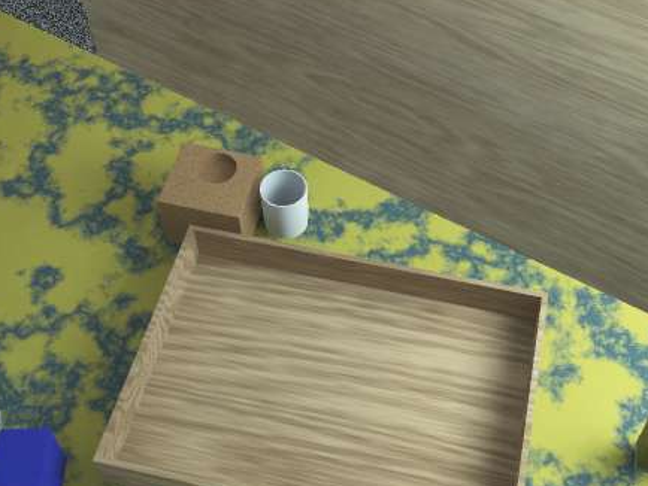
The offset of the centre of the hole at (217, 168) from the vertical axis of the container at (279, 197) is 7.7 cm.
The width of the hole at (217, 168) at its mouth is 4.3 cm.
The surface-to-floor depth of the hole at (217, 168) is 1.4 cm.
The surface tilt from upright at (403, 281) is 0°.
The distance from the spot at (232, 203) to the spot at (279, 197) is 9.2 cm.
